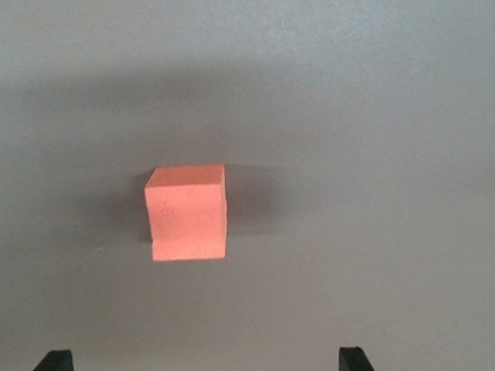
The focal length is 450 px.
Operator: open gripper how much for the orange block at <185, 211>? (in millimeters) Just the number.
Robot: 62
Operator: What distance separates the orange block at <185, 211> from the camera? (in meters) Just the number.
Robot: 0.358
